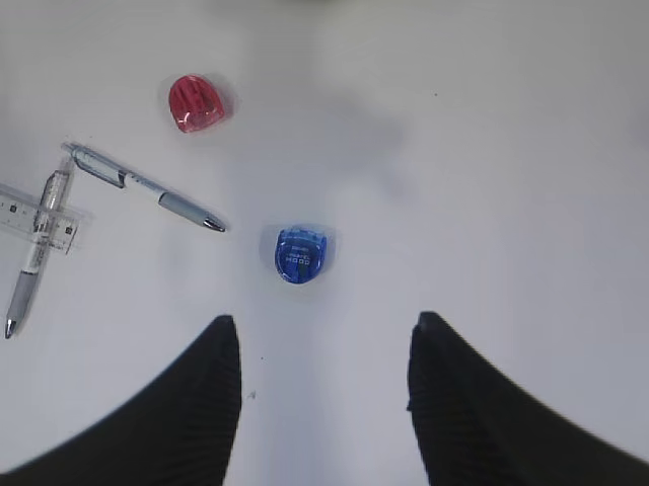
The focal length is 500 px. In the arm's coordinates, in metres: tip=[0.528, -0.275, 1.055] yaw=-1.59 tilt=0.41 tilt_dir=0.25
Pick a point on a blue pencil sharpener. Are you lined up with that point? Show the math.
Blue pencil sharpener: pixel (301, 254)
Going straight down, the gripper lands at: (354, 246)
Offset right in the picture ≈ -0.039 m
Offset up in the picture ≈ -0.005 m
Picture right, in the arm's axes = (cos(yaw), sin(yaw)) = (cos(-1.59), sin(-1.59)) = (-0.019, -1.000)
Picture up, in the arm's axes = (-sin(yaw), cos(yaw)) = (1.000, -0.019)
Move = offset right × picture right + offset up × picture up = -0.039 × (-0.019, -1.000) + (-0.005) × (1.000, -0.019) = (-0.004, 0.039) m
Goal = tip + move = (0.528, -0.275) + (-0.004, 0.039) = (0.524, -0.236) m
Distance to move = √((-0.004)² + 0.039²) = 0.039 m
Lined up (within 0.02 m)? 0.039 ≥ 0.02, so no
